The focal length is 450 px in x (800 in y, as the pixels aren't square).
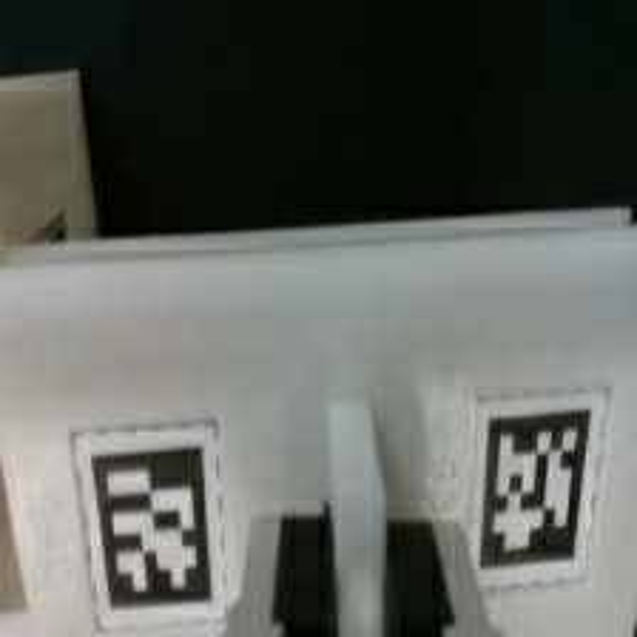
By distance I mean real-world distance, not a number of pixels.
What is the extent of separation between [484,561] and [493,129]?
0.071 metres

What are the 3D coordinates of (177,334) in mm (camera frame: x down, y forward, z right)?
(3, 100, -32)

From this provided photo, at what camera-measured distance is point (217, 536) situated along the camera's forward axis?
0.363 feet

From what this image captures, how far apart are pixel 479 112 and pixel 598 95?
0.038 m

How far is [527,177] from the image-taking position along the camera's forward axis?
14.0 centimetres

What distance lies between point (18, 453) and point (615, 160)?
0.173m

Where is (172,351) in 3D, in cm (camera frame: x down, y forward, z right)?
(0.5, 10.1, -3.4)

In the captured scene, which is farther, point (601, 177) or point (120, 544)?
point (601, 177)

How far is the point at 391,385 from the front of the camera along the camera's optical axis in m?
0.105

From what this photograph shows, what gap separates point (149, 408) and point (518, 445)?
8.8 cm

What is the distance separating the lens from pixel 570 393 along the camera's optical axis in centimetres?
10.8

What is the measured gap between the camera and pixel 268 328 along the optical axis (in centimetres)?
10.1

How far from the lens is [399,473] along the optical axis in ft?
0.360

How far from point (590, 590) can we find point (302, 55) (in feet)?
0.370

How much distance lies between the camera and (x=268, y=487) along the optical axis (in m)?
0.109

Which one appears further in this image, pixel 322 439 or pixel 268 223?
pixel 268 223

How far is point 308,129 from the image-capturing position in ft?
0.429

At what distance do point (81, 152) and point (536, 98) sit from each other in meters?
0.131

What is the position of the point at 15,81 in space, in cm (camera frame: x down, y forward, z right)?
(-3.3, 11.3, -7.8)

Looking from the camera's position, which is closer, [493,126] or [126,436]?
[126,436]

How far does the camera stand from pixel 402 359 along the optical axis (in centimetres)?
10.4
